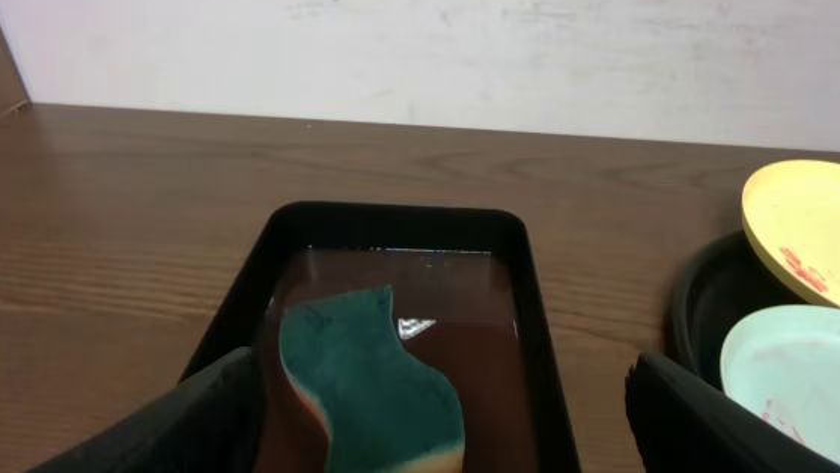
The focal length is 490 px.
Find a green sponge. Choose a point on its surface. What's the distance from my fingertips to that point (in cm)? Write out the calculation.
Where the fingertips would meet: at (443, 377), depth ≈ 9.5 cm
Green sponge: at (381, 402), depth ≈ 24.1 cm
Forward = object depth - fingertip depth = 24.1 - 9.5 = 14.6 cm
Right of the fingertips ≈ -3.2 cm
Down from the fingertips ≈ 6.5 cm
Straight-line distance = √(forward² + right² + down²) = √(14.6² + (-3.2)² + 6.5²) = 16.3 cm
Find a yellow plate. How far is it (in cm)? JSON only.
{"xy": [833, 219], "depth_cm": 41.1}
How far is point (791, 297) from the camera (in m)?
0.357
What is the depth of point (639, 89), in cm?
57.1
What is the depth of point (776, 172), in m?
0.422
